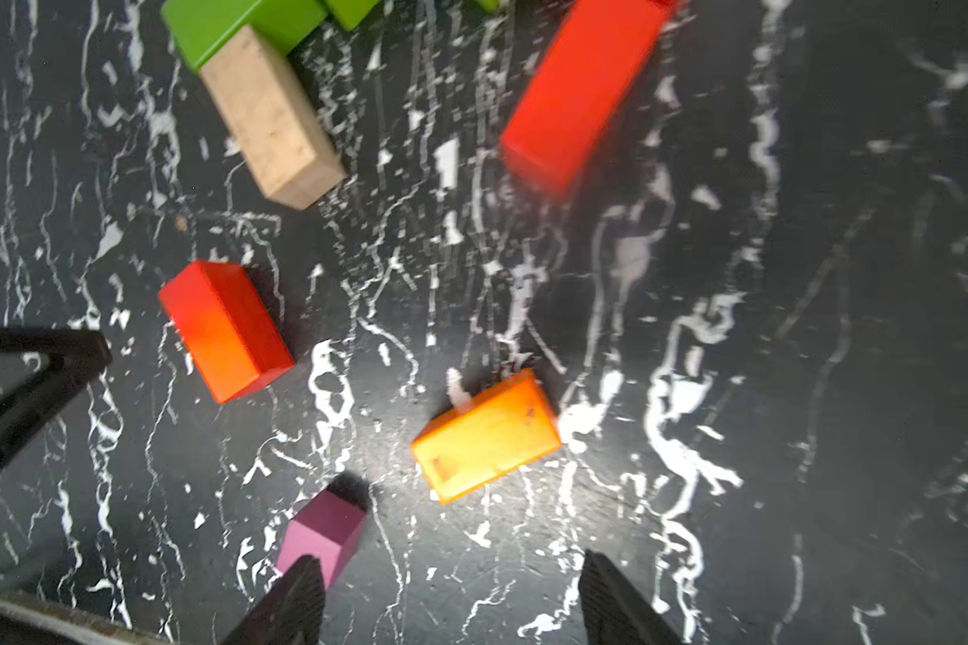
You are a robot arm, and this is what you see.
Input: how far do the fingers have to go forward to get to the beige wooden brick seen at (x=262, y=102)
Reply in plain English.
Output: Projected onto the approach axis, the distance from the fingertips to the beige wooden brick seen at (x=262, y=102) comes to 13.0 cm.
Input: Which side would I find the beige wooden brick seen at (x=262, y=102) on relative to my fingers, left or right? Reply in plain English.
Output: Aligning the TCP with the beige wooden brick seen at (x=262, y=102) requires a shift to the left.
